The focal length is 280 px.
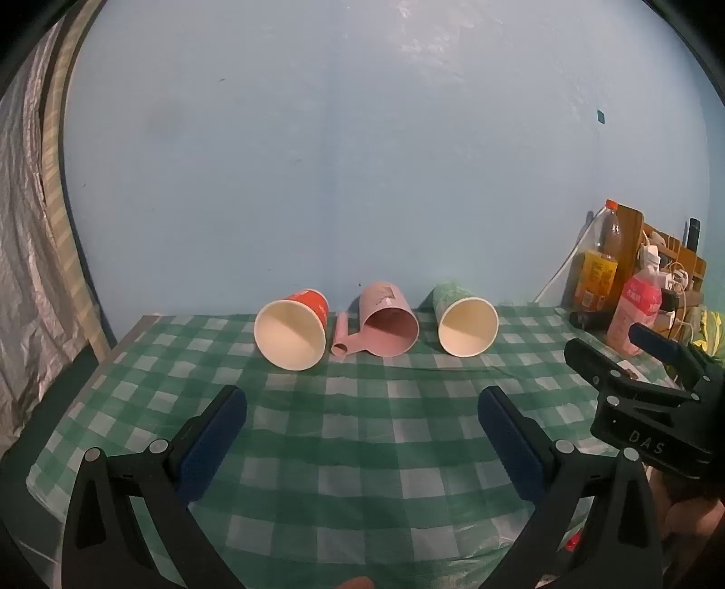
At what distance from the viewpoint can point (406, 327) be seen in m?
0.36

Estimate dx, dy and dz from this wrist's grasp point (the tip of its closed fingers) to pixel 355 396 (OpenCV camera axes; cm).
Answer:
(-0.5, 6.5, 15.3)

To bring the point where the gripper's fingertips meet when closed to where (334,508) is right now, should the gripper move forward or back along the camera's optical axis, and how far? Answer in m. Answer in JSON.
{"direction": "forward", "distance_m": 0.037}

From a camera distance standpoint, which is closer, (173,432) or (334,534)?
(334,534)

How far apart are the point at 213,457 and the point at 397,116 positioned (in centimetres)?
42.7

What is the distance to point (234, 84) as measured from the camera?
28.4 cm

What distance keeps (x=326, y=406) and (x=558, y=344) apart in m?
0.39

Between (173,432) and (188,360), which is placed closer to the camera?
(173,432)

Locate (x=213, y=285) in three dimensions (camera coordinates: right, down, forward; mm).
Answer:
(-239, -27, 410)

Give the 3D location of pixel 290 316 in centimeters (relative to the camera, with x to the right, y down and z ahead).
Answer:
(-8.1, 1.7, 31.9)

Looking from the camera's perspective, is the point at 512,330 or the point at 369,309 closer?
the point at 369,309

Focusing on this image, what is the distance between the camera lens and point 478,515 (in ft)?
0.51

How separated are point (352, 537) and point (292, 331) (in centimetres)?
24.0

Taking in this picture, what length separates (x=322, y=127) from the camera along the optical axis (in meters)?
0.33

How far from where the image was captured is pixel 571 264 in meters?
0.47

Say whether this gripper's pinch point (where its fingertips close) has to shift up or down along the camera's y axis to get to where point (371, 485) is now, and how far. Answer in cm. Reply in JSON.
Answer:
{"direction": "down", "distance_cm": 11.1}

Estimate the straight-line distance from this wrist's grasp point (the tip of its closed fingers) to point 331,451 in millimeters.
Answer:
132

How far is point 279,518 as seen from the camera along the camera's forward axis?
153mm

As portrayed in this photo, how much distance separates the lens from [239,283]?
0.41m

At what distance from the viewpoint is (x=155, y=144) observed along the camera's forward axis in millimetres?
298

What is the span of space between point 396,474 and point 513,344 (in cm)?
28.9

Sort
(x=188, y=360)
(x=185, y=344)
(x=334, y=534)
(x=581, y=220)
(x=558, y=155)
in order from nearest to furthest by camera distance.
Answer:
(x=334, y=534) → (x=188, y=360) → (x=185, y=344) → (x=558, y=155) → (x=581, y=220)

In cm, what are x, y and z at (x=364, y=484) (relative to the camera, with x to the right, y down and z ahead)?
(0.4, 14.5, 18.9)

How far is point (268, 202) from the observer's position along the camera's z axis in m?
0.37

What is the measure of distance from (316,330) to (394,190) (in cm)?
23.2

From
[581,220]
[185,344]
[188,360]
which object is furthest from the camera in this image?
[581,220]

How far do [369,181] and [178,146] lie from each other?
30.6 centimetres
